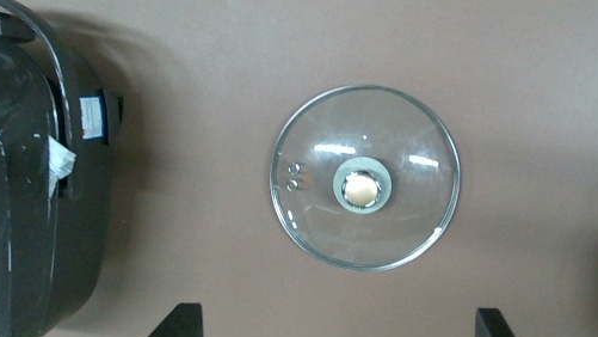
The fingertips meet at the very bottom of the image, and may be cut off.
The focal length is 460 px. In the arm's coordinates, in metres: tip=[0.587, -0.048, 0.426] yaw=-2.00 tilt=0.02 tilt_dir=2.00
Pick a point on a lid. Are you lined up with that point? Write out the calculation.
Lid: at (367, 171)
Going straight down, the gripper lands at: (365, 176)
Error right in the picture ≈ 0.001 m
Error up in the picture ≈ 0.006 m
Picture right, in the arm's axes = (cos(yaw), sin(yaw)) = (cos(-2.00), sin(-2.00)) = (-0.416, -0.909)
Picture up, in the arm's axes = (-sin(yaw), cos(yaw)) = (0.909, -0.416)
Move = error right × picture right + error up × picture up = 0.001 × (-0.416, -0.909) + 0.006 × (0.909, -0.416) = (0.005, -0.003) m
Goal = tip + move = (0.587, -0.048) + (0.005, -0.003) = (0.592, -0.051) m
Length of the move = √(0.005² + (-0.003)²) = 0.006 m
Lined up (within 0.02 m)? 0.006 < 0.02, so yes
